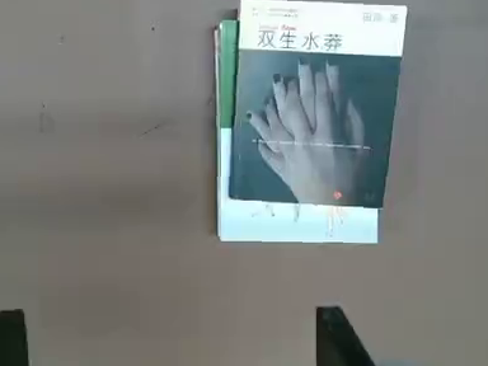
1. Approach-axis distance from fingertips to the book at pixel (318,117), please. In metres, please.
0.363 m ahead.
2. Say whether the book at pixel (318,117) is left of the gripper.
no
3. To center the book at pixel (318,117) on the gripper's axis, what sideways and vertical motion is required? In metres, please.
It's 0.128 m right and 0.034 m up.
